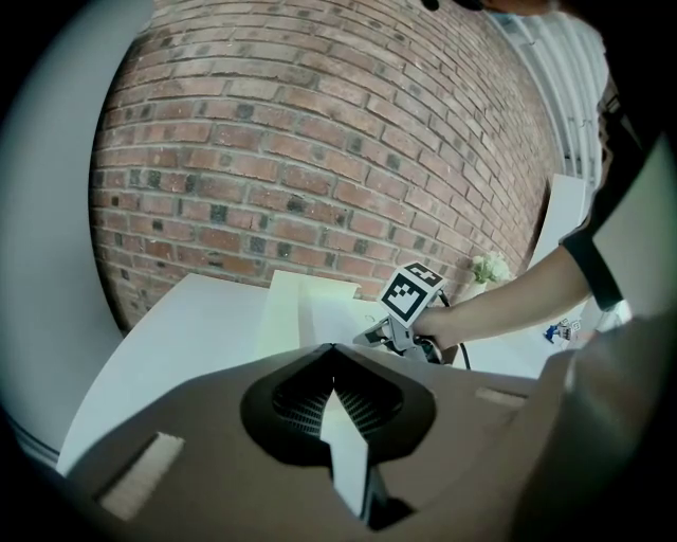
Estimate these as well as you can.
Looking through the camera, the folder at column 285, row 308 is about 28.5 cm away.
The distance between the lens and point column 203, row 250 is 33.4 cm.
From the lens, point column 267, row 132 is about 26.4 cm away.
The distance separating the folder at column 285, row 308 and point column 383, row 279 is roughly 33.0 cm.
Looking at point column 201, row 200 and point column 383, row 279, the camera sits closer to point column 201, row 200.
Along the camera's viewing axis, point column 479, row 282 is 53.1 cm out.
